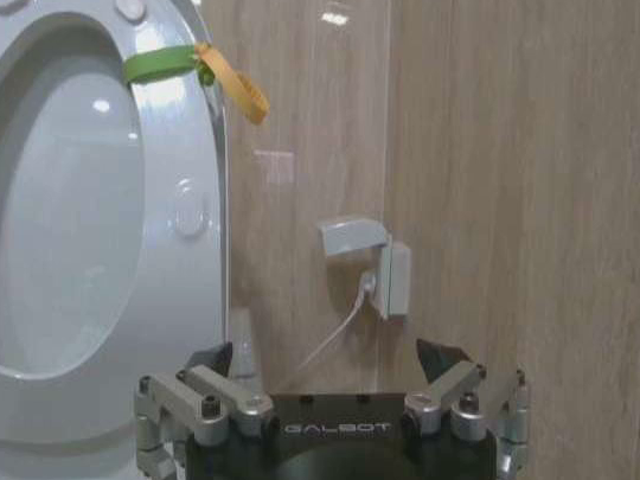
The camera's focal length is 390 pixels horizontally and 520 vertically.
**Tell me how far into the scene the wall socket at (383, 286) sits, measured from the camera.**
68.4 cm

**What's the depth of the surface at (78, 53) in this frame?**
46.4 cm

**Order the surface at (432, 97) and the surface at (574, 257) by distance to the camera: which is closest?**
the surface at (574, 257)

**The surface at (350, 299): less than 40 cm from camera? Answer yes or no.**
no

